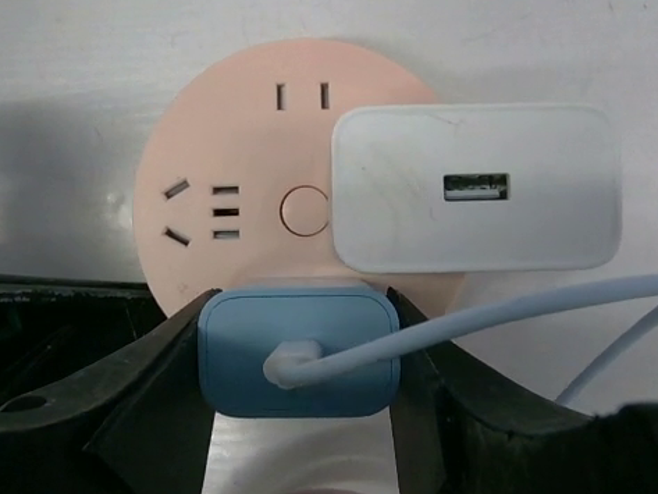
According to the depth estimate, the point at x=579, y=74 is 185 mm from the camera.
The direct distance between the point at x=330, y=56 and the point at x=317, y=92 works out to 11 mm.
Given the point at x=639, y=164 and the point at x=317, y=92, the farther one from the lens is the point at x=639, y=164.
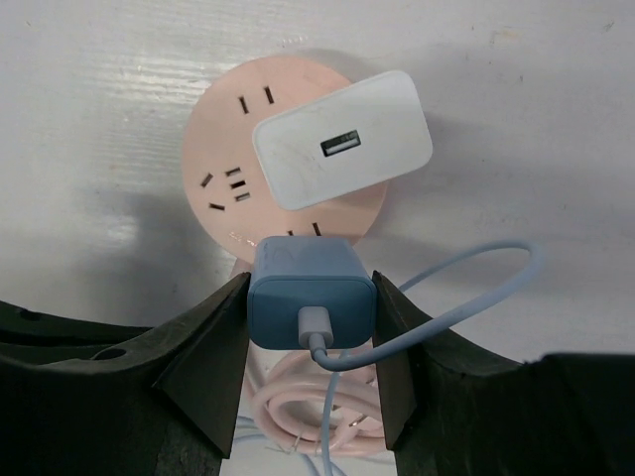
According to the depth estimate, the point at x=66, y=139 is 222 mm from the camera.
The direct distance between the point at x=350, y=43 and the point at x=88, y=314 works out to 227 mm.
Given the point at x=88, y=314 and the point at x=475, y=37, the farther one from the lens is the point at x=88, y=314.
